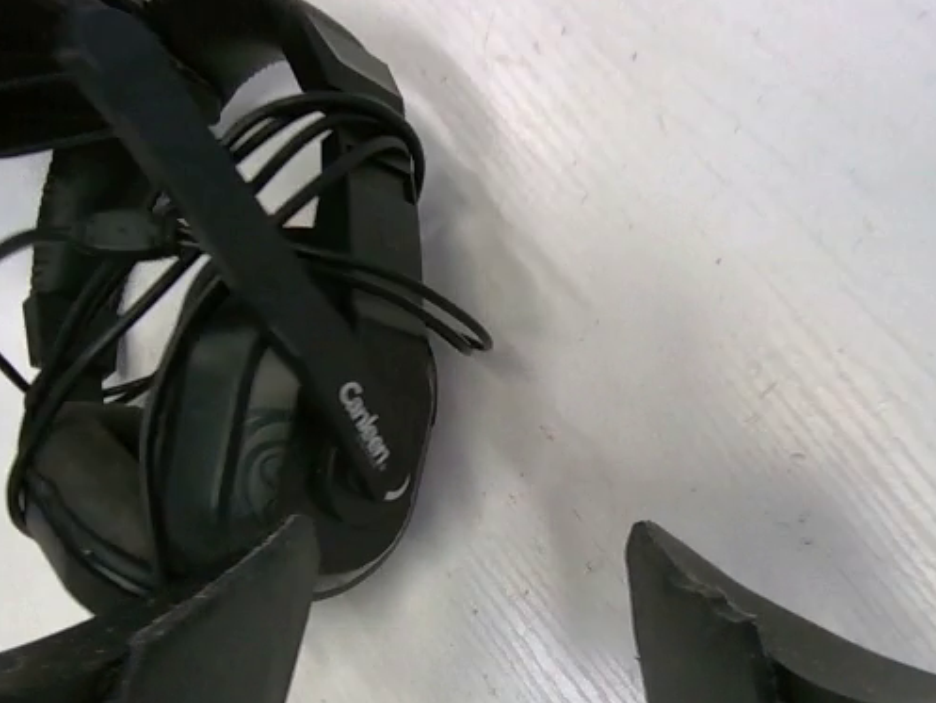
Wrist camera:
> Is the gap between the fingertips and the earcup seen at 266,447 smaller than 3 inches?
Yes.
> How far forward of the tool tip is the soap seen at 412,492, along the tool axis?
Not found.
